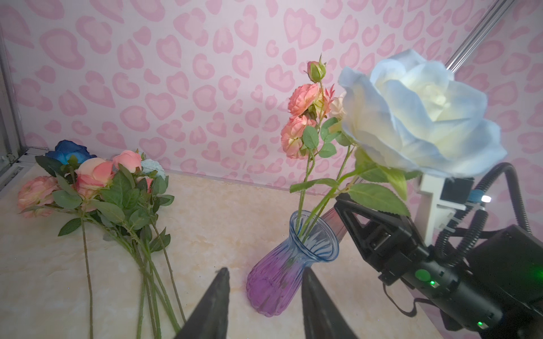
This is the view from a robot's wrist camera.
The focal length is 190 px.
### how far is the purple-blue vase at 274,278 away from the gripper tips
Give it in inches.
12.3 in

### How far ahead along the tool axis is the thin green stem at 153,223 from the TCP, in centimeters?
27.0 cm

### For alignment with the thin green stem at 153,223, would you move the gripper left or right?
left

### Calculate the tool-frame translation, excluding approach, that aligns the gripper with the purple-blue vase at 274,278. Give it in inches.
right: 0.9 in, down: 10.0 in

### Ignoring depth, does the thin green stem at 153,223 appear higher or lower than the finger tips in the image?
higher

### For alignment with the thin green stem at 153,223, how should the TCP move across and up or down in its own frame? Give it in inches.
left: 9.5 in, down: 7.9 in

